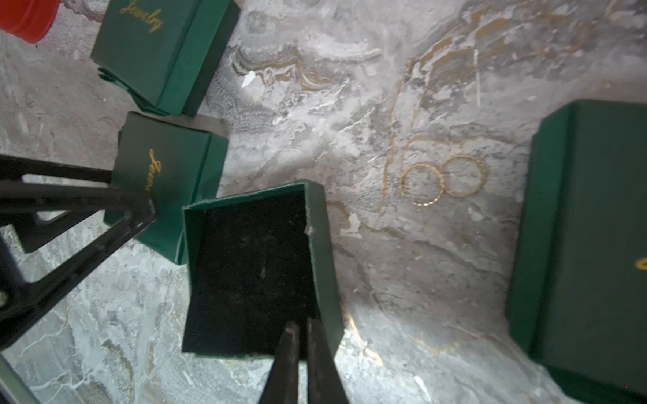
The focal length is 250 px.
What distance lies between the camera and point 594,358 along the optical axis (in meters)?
0.087

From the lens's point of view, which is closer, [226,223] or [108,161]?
[226,223]

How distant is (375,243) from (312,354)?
3.03 inches

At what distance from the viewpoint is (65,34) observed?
235mm

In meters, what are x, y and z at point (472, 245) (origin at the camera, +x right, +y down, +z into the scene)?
(0.073, 0.020, 0.128)

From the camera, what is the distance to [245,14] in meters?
0.171

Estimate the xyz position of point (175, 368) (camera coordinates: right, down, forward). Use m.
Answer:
(-0.111, 0.117, 0.179)

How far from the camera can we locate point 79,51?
0.227 metres

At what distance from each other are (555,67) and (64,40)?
1.349 ft

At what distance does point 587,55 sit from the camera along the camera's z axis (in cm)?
11.8

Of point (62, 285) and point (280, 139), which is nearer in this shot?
point (62, 285)

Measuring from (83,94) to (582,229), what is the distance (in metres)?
0.367

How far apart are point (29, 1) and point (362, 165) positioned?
0.372 meters

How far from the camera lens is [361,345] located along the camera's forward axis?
14.2cm

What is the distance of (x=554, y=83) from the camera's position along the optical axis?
0.121 m

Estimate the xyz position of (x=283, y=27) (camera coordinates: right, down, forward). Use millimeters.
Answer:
(-27, -110, 161)

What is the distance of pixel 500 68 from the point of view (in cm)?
12.7

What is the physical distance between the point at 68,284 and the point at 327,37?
0.180 meters

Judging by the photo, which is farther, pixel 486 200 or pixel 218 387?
pixel 218 387

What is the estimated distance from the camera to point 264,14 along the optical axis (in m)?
0.166

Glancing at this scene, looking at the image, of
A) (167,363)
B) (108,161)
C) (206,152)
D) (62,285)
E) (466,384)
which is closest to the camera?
(62,285)

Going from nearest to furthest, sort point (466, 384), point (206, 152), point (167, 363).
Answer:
point (466, 384) < point (206, 152) < point (167, 363)

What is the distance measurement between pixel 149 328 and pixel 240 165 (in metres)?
0.143
